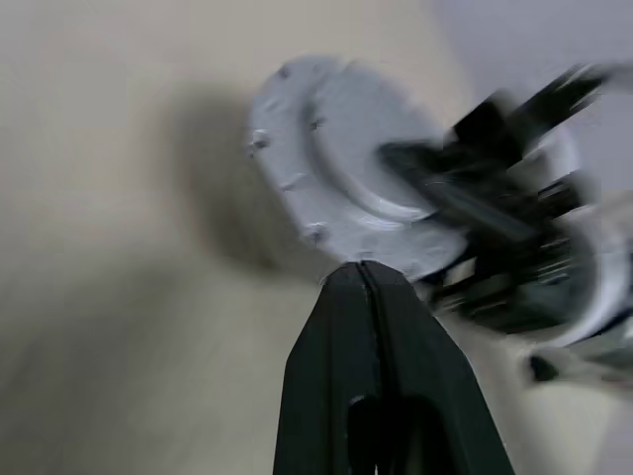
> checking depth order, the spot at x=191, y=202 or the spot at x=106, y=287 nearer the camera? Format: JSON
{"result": "spot at x=106, y=287"}
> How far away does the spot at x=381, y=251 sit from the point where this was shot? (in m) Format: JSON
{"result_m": 0.126}
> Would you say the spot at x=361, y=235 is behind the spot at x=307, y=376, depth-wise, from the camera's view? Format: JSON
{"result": true}
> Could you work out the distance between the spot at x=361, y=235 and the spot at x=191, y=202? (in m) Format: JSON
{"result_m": 0.071}
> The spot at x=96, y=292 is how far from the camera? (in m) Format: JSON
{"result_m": 0.117}
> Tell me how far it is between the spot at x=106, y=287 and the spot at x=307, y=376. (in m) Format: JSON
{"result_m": 0.087}
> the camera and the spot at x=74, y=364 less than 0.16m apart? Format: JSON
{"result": true}
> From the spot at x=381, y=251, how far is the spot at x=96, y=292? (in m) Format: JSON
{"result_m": 0.089}
